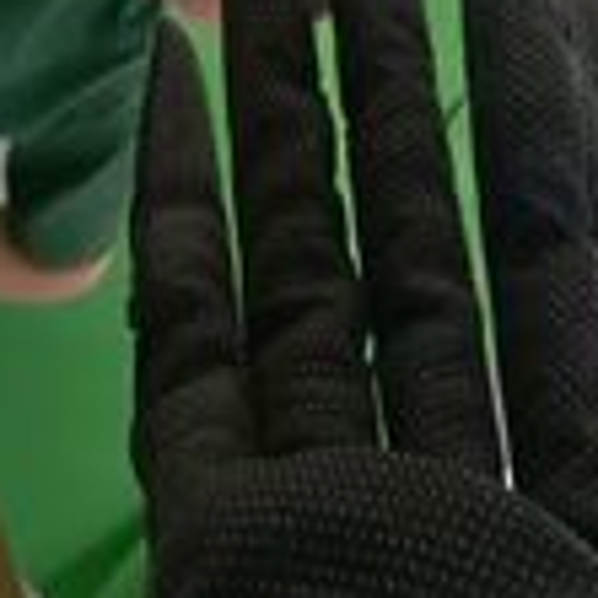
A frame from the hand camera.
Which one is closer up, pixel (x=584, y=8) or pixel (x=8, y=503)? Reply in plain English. Pixel (x=8, y=503) is closest.
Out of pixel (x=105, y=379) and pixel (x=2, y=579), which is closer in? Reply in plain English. That would be pixel (x=2, y=579).
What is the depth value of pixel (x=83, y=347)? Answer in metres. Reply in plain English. Around 1.34 meters.
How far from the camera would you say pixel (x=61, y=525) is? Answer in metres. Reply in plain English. 1.37 meters, roughly.
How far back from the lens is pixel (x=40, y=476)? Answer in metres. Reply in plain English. Depth: 1.36 meters.
